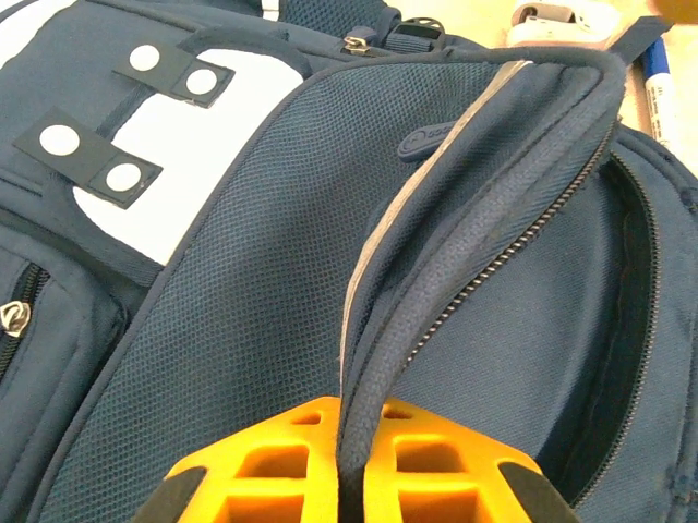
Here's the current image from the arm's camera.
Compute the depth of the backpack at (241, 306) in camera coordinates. 12.3 centimeters
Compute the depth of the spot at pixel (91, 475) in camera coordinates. 11.3 centimeters
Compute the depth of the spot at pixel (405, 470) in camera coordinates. 7.4 centimeters
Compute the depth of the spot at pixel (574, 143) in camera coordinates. 7.3 centimeters
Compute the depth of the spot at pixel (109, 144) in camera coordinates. 17.2 centimeters
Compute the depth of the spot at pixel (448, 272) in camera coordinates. 6.9 centimeters
